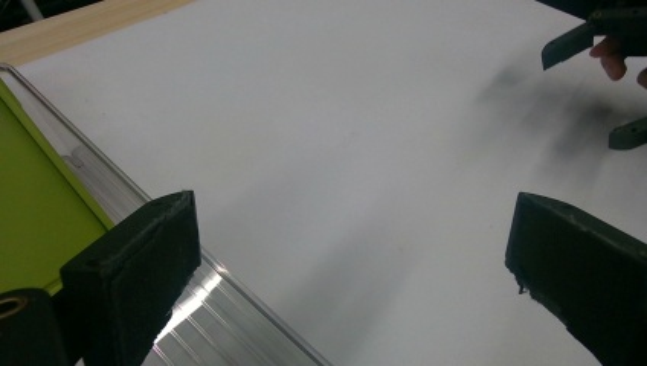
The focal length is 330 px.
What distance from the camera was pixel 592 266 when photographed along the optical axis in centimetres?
6.8

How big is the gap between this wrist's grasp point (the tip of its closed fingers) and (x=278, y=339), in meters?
0.105

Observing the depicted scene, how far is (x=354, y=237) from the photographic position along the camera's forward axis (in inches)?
8.58

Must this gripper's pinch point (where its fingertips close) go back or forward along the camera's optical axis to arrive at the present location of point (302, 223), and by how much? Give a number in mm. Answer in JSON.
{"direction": "forward", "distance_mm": 106}

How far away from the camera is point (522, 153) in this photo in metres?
0.284

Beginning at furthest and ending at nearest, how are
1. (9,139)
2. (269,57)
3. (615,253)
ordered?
(269,57) → (9,139) → (615,253)

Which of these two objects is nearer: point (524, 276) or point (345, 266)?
point (524, 276)

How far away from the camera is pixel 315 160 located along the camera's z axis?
251mm

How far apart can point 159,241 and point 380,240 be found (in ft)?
0.552

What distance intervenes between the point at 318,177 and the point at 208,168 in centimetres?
7.9

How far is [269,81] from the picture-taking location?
297mm

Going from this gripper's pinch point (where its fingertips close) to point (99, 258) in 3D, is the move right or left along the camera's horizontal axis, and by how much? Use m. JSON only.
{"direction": "left", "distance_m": 0.048}

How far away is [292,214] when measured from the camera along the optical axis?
222mm

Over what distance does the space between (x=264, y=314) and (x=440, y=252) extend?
11.9 centimetres

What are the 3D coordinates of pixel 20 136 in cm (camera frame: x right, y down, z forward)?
(-15.1, -2.3, 16.4)

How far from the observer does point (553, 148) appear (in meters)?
0.293

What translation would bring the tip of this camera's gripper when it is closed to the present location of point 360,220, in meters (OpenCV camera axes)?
(0.016, 0.018, 0.113)

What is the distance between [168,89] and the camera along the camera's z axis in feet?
0.907

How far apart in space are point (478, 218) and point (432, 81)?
15.3 centimetres

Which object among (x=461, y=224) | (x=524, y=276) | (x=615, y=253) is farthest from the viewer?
(x=461, y=224)

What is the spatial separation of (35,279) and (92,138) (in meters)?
0.107

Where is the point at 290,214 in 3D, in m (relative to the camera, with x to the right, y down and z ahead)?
(-0.022, 0.021, 0.222)

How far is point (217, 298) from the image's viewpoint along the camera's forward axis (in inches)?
7.31

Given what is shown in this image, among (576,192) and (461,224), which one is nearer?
(461,224)

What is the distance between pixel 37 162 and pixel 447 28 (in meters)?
0.405

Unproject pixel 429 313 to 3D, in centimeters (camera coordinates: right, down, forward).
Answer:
(6.3, 7.7, 19.5)

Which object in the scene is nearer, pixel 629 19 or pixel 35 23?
pixel 629 19
